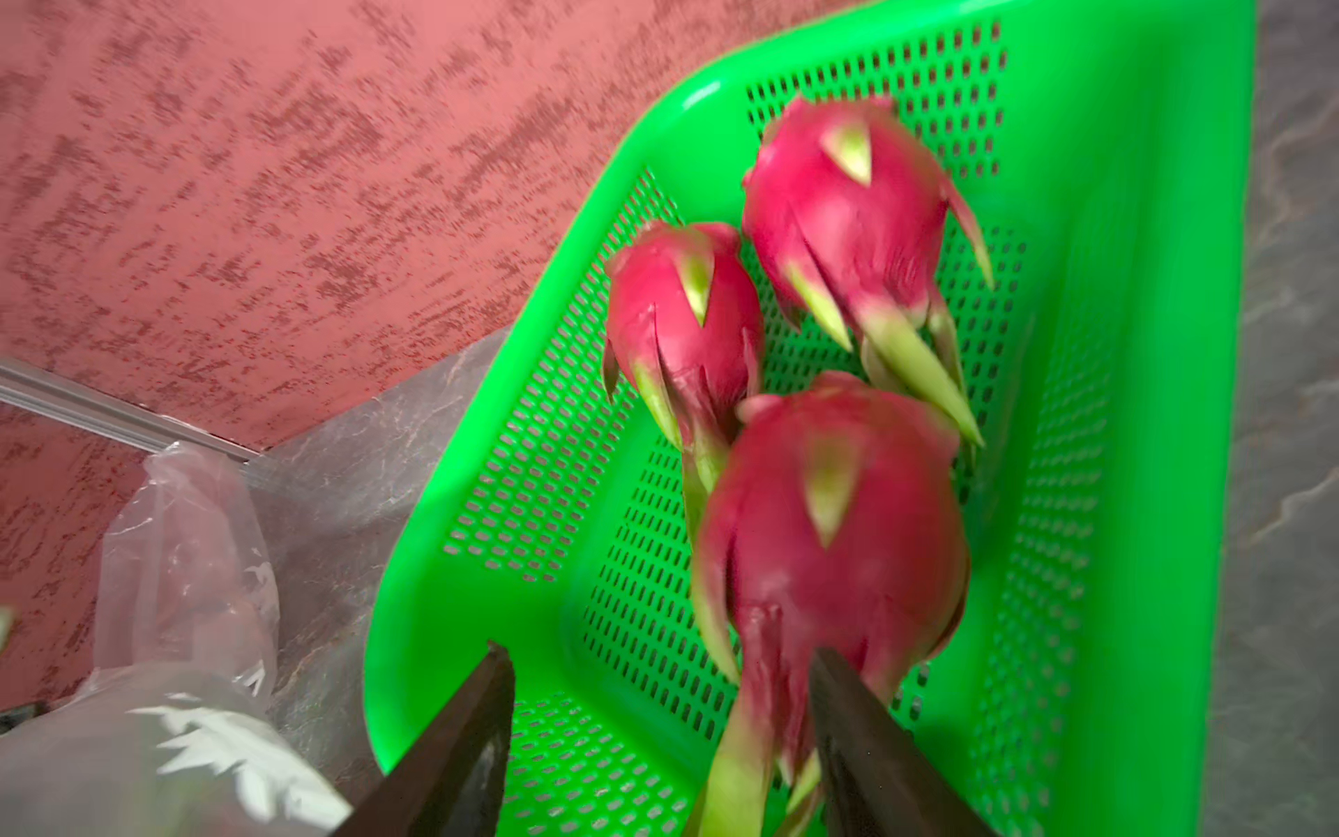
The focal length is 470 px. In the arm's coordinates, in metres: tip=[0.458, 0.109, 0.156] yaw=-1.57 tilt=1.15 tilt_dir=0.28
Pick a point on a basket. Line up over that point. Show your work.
Basket: pixel (1081, 109)
Going straight down, the gripper lands at: (748, 699)
Gap right in the image: about 0.155 m
Gap up in the image: about 0.199 m
Image right, in the arm's axes = (cos(yaw), sin(yaw)) = (cos(-1.57), sin(-1.57)) = (0.001, -1.000)
Image up, in the arm's axes = (-sin(yaw), cos(yaw)) = (1.000, 0.001)
Move = gap right * image right + gap up * image up = 0.155 * (0.001, -1.000) + 0.199 * (1.000, 0.001) = (0.199, -0.155) m
Target = tip + move = (0.458, 0.109) + (0.199, -0.155) = (0.657, -0.046) m
Length of the move = sqrt(0.199^2 + (-0.155)^2) = 0.252 m
Lined up already (within 0.02 m)? 0.252 >= 0.02, so no
